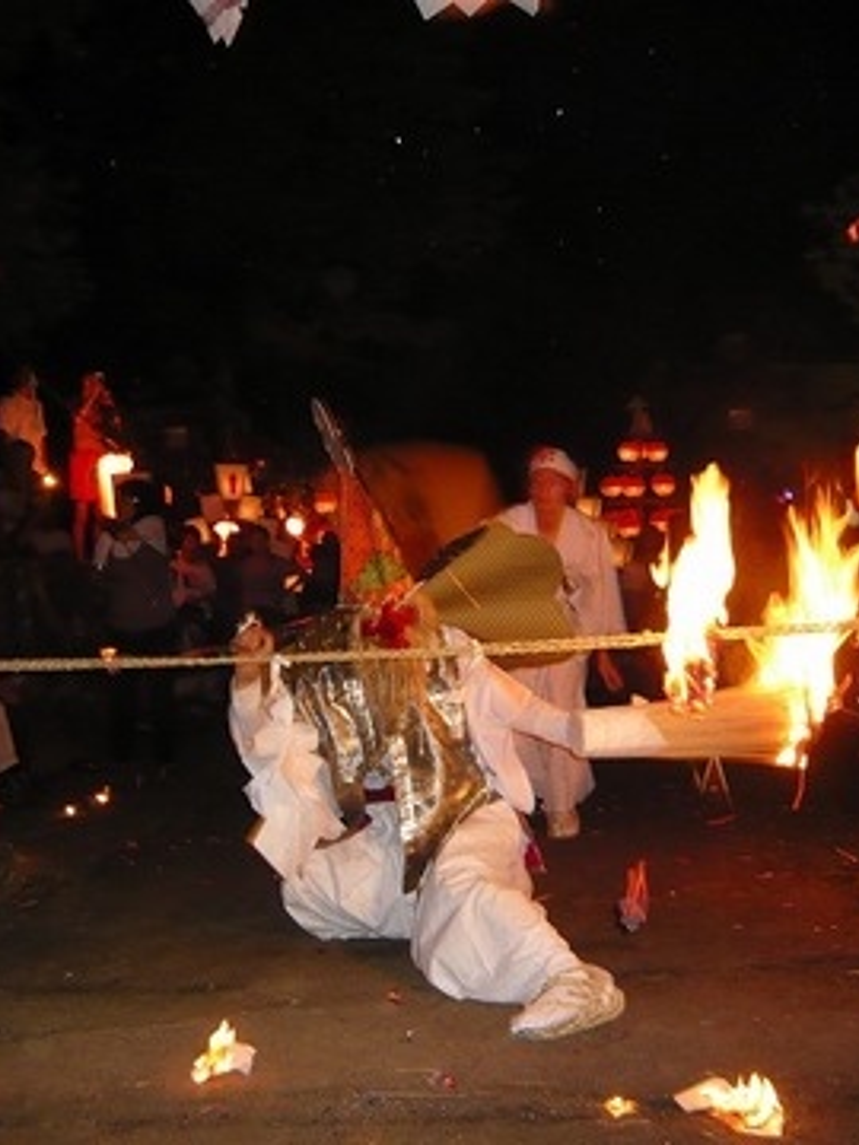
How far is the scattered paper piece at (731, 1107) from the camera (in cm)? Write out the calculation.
Edge pixels: (673, 1097), (785, 1116)
Real span ≈ 31.8 cm
Span in the image = √((785 − 673)² + (1116 − 1097)²) = 114 px
Focal length ≈ 1320 px
Depth = focal length × real span ÷ span in the image = 1320 × 31.8 ÷ 114 = 368.2 cm
